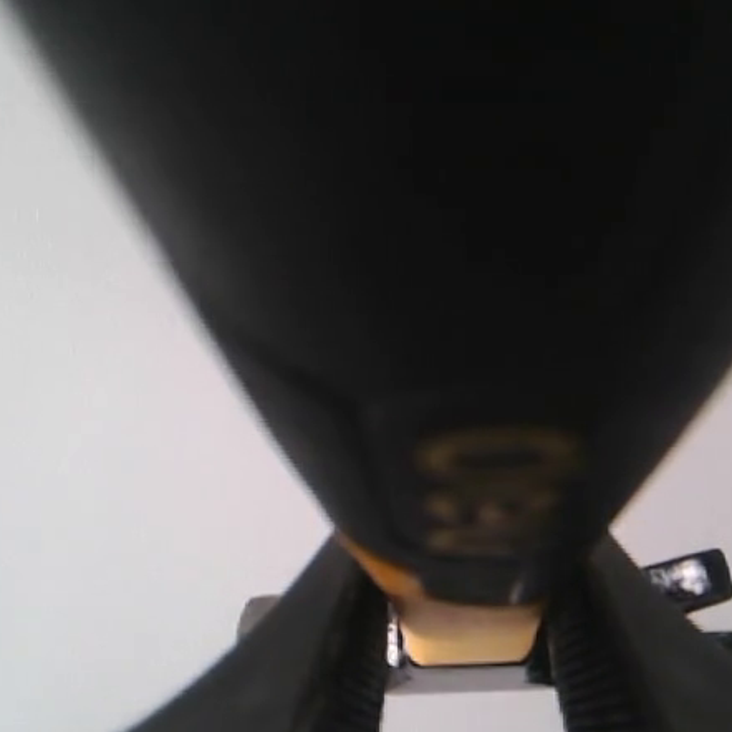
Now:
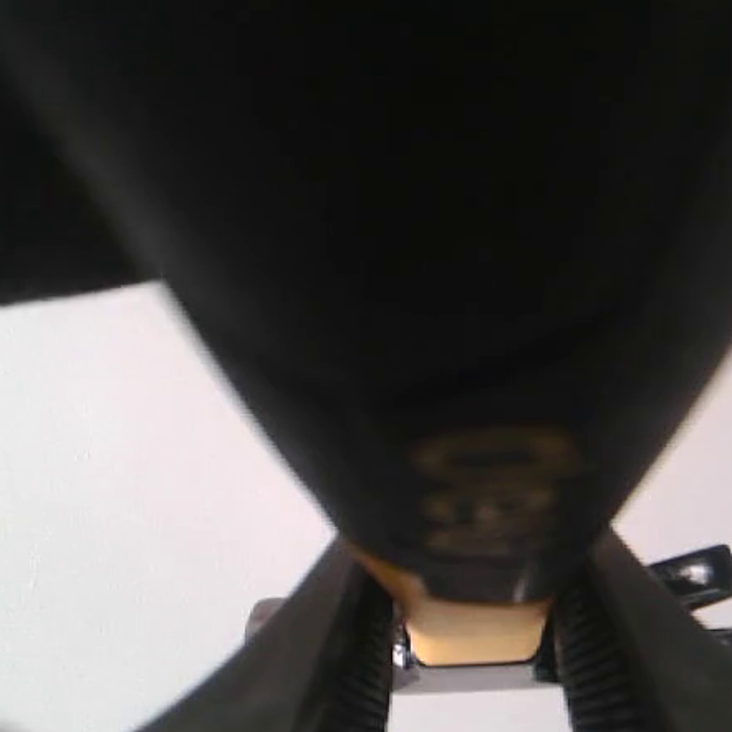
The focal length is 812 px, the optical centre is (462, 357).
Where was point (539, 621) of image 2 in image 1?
moved
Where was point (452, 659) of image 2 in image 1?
moved
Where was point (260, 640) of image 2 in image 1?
on the gripper
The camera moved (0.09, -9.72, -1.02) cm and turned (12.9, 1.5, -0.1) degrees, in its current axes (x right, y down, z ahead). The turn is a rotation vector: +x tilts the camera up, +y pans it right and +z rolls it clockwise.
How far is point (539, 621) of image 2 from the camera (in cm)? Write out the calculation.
In image 1: it moved, so can't triangulate
Depth ≈ 10.1 cm
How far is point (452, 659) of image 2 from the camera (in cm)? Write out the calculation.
In image 1: it moved, so can't triangulate
Depth ≈ 10.9 cm
